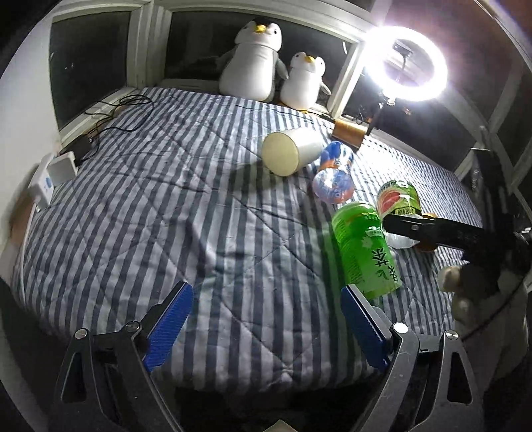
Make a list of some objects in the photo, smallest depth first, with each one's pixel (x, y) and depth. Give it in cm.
green bottle: [368, 264]; 20.0 cm
blue and orange bottle: [333, 183]; 29.0 cm
white cylindrical container: [284, 153]; 29.6 cm
black cable: [130, 100]; 40.2 cm
brown cylinder: [353, 134]; 45.0 cm
penguin plush toy: [249, 72]; 45.0 cm
penguin plush toy: [303, 86]; 50.6 cm

